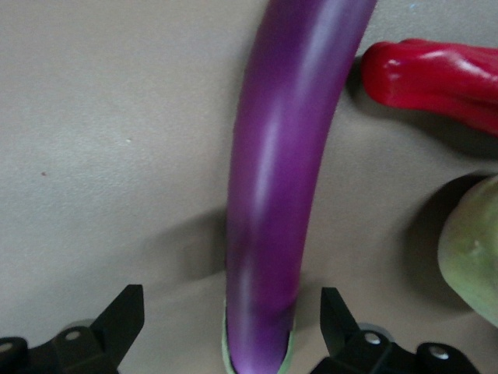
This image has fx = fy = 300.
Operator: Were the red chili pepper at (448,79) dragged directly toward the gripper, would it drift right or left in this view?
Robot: left
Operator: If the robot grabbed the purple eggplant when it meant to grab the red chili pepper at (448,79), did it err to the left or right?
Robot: left
